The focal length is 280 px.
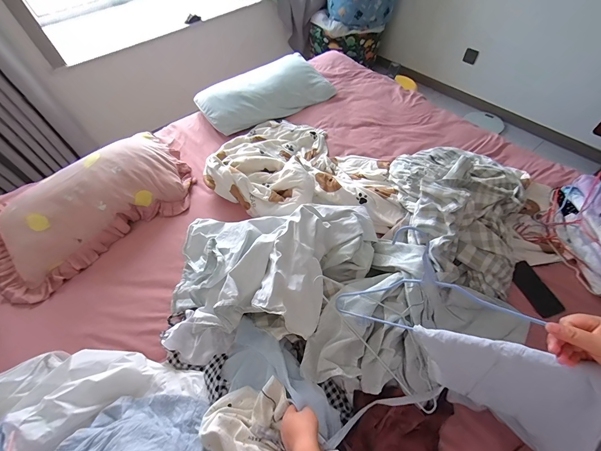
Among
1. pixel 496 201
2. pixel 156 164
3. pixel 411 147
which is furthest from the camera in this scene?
pixel 411 147

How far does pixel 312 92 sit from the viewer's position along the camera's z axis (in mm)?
1501

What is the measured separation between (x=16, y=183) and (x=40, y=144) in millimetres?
278

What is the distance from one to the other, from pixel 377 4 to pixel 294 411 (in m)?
2.753

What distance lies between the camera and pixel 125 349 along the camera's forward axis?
0.811 m

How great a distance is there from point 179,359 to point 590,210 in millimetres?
1351

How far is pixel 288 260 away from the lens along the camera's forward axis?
2.314 feet

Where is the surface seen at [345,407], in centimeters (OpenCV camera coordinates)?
(10.8, 43.5, 67.4)

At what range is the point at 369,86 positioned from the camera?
1559 millimetres

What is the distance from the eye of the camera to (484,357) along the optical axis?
48.7cm

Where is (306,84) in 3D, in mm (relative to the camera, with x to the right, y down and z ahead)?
(30, -747, 1501)

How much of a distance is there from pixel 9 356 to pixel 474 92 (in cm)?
311.5

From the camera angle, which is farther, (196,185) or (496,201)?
(196,185)

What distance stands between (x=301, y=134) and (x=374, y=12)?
5.657 ft

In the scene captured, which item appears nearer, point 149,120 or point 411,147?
point 411,147

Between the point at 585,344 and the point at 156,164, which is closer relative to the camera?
the point at 585,344

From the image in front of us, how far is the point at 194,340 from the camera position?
2.588 ft

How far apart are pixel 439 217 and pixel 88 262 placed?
1.141 meters

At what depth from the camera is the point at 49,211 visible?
0.955 metres

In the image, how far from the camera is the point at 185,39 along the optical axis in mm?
2062

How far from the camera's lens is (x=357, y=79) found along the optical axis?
62.75 inches

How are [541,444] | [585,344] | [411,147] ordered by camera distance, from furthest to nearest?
[411,147] → [541,444] → [585,344]

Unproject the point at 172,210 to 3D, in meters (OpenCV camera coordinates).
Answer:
(-0.492, -0.059, 1.088)
